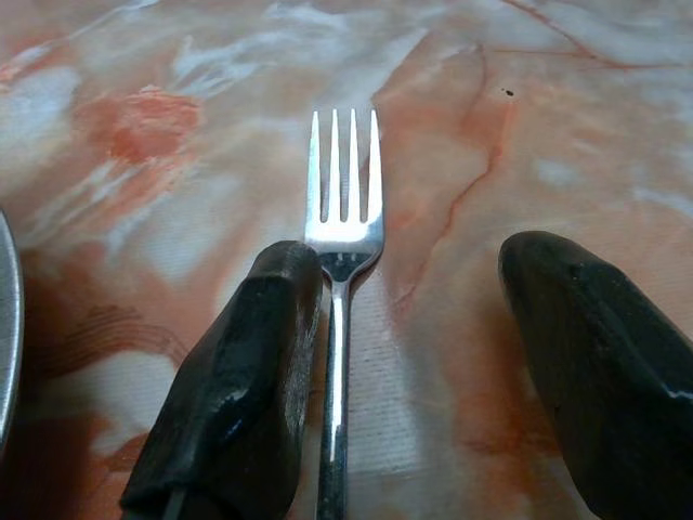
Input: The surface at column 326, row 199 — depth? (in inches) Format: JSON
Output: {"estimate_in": 5.4}
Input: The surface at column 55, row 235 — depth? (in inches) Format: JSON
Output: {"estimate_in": 5.4}
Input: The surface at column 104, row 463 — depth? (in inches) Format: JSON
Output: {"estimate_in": 3.9}
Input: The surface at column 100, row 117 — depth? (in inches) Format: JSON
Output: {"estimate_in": 6.6}
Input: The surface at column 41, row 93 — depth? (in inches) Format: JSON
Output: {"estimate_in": 7.1}
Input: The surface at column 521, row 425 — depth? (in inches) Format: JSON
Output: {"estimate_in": 3.9}
